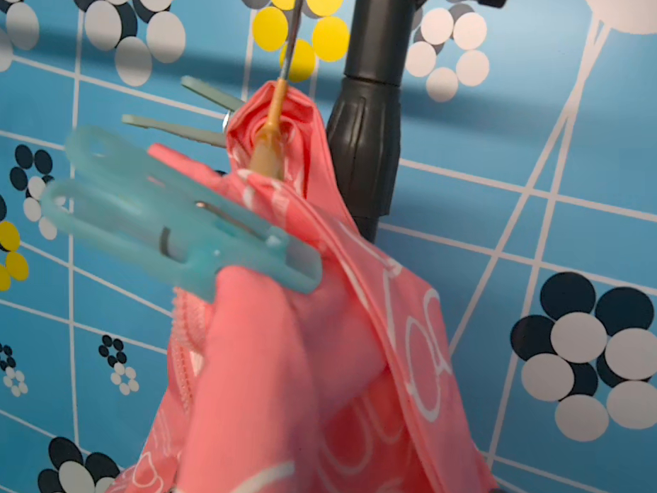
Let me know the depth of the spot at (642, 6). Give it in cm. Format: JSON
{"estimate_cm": 33.3}

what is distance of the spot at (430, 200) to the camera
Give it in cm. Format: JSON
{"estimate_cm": 40.6}

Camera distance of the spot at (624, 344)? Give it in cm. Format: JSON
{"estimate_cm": 38.9}

